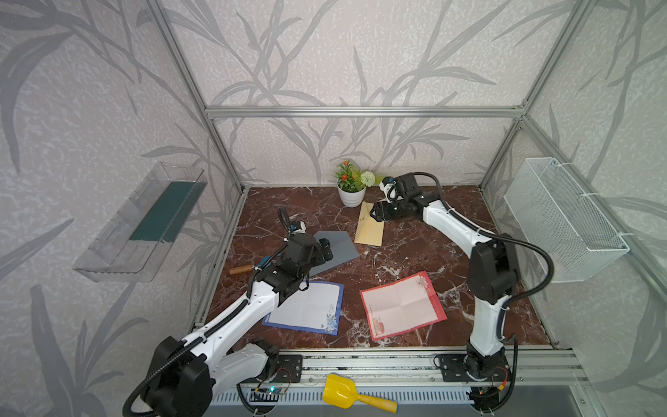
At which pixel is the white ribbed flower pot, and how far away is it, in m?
(355, 199), 1.096 m
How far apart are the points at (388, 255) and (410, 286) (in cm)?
14.7
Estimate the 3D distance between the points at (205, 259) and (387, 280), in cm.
71.2
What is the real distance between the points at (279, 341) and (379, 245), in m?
0.483
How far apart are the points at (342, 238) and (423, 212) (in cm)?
45.3
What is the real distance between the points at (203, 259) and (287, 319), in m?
0.427
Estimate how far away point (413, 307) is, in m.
0.872
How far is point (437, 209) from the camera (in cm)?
64.3
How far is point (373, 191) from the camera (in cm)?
121.4
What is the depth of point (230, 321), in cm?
46.8
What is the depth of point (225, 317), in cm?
46.6
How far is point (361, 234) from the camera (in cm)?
105.7
